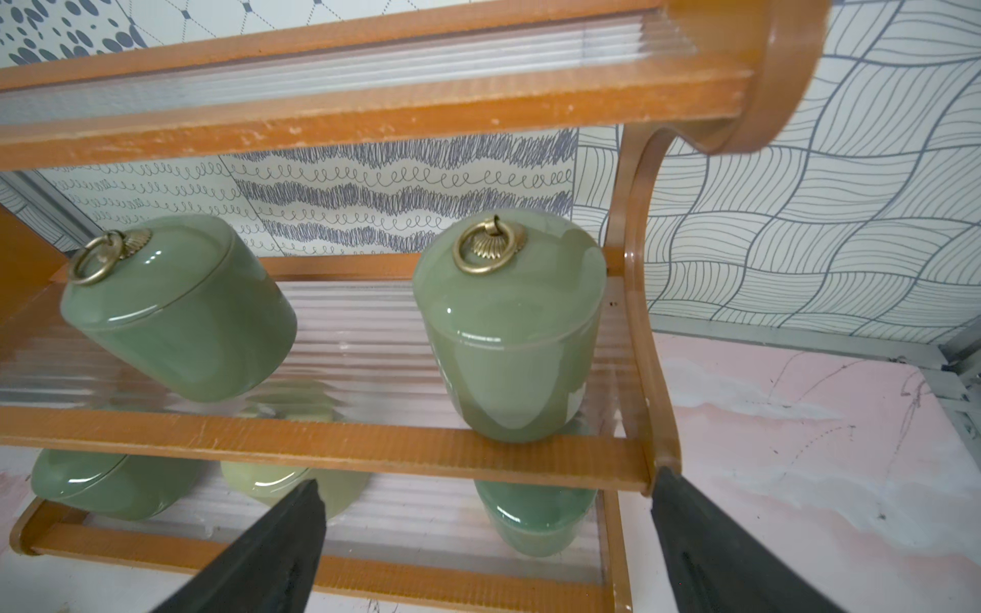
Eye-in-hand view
How far is the olive canister at pixel (x=509, y=279) beyond where the jaws currently end, along the gripper axis? Give it in cm. Leave out the unit.
4.3
Along the gripper frame's vertical axis, how far is the olive canister at pixel (x=509, y=279) from where the gripper points? Give it in cm. Leave out the unit. Use signs: + is down.
-4.2
Sideways adjustment for the olive canister at pixel (x=509, y=279)? Give it in cm. Leave out the unit. Positive means right.
0.7
